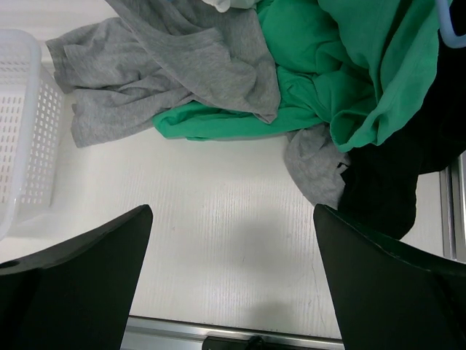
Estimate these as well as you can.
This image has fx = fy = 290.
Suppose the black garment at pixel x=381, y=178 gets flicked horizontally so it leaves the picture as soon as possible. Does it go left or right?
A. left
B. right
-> B
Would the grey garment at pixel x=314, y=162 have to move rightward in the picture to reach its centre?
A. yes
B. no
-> B
